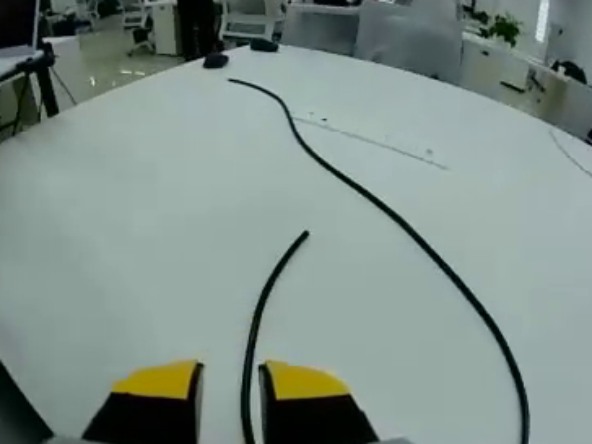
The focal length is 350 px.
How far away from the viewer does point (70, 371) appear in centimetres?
20.7

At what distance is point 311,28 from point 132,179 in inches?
43.33

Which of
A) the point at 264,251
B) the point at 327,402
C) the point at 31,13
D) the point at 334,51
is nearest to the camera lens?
the point at 327,402

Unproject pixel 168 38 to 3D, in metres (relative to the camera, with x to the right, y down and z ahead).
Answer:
(-1.555, -2.377, 3.731)

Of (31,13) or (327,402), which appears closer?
(327,402)

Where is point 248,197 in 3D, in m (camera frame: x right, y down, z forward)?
(-0.056, -0.029, 0.401)

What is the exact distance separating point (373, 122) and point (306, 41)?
2.710 feet

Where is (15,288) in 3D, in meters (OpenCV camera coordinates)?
(-0.274, 0.070, 0.253)

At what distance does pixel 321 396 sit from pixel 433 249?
1.008 ft

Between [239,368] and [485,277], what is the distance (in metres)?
0.268

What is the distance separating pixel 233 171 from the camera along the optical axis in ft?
1.455

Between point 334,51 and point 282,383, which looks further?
point 334,51

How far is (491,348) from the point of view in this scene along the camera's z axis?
0.261m

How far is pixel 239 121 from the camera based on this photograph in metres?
0.572

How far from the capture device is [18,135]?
0.507 metres

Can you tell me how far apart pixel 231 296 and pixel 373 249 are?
15.3 cm

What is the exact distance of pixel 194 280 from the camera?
29.7 centimetres

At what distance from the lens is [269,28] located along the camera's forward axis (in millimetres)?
2540

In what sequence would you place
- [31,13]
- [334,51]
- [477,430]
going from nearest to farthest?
[477,430] → [31,13] → [334,51]

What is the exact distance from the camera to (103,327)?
0.244 meters

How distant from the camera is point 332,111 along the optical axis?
0.633 m

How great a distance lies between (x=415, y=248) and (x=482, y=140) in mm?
405

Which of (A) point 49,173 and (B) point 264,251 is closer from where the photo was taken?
(B) point 264,251
